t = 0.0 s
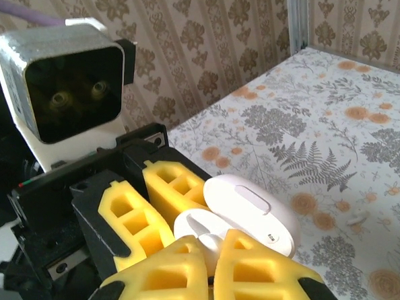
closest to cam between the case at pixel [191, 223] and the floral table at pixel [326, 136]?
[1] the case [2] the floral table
[1] the case
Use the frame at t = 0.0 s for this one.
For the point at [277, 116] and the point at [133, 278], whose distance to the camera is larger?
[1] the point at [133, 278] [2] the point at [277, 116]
[2] the point at [277, 116]
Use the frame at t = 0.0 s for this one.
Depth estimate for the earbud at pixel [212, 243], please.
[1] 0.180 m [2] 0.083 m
[2] 0.083 m
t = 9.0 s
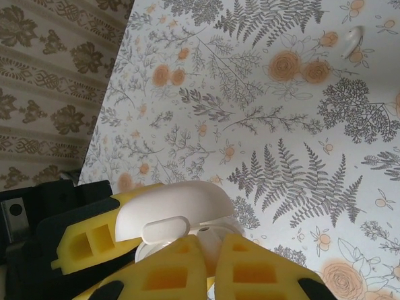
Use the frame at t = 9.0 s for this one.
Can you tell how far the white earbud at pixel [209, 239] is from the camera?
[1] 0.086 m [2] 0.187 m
[1] 0.086 m
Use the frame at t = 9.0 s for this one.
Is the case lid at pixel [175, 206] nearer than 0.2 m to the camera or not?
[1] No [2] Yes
[2] Yes
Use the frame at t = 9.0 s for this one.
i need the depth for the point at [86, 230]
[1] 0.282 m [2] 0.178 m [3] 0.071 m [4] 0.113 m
[4] 0.113 m
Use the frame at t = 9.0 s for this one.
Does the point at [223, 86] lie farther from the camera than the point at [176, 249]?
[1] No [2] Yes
[2] Yes
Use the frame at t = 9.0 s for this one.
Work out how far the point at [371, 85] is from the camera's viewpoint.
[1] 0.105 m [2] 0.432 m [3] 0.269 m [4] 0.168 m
[3] 0.269 m
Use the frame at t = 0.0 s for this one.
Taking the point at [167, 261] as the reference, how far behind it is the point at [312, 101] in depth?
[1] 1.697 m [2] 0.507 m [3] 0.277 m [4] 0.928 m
[2] 0.507 m
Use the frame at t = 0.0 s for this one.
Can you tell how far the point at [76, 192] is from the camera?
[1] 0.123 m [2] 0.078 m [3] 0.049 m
[1] 0.123 m
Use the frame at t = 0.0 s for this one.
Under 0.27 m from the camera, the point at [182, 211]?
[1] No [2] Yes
[2] Yes
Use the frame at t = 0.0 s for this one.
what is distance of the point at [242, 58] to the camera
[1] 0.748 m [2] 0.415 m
[1] 0.748 m
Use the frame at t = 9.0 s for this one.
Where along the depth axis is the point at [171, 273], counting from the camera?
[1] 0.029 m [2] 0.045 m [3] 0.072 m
[3] 0.072 m
